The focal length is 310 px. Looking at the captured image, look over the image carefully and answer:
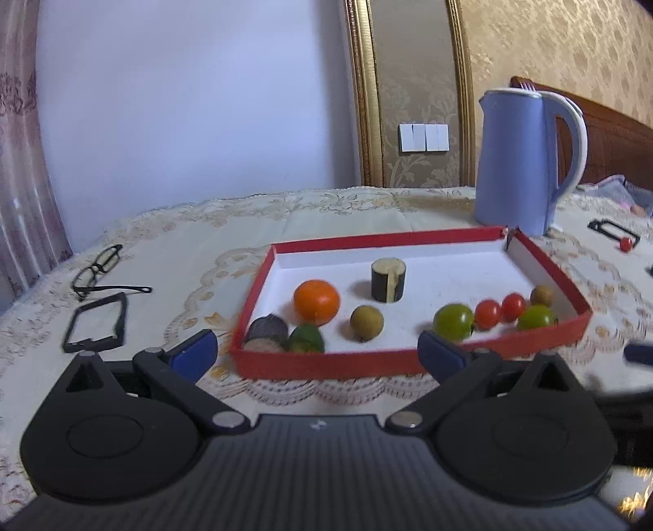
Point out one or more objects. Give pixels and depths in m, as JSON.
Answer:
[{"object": "red-walled tray", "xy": [327, 364], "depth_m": 0.206}, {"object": "blue kettle", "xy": [527, 163], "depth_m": 0.360}]

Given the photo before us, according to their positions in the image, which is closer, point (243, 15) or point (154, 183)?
point (243, 15)

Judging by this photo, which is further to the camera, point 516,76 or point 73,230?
point 73,230

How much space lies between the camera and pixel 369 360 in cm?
20.2

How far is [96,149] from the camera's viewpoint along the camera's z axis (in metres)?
0.846

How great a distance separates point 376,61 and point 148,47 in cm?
77.0

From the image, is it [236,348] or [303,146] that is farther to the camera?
[303,146]

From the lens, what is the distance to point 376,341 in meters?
0.248

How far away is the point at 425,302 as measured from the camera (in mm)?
287

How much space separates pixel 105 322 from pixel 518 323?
440 millimetres

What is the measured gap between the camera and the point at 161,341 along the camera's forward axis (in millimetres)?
269

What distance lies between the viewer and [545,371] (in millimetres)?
72

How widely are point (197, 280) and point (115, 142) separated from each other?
0.859 m

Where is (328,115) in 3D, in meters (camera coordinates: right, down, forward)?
(0.032, -0.462, 0.907)

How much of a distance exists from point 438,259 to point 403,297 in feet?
0.301

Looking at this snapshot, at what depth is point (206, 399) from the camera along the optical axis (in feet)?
0.221

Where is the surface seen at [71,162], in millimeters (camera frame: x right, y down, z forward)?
(-957, -372, 844)

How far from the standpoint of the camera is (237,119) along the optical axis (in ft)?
2.904
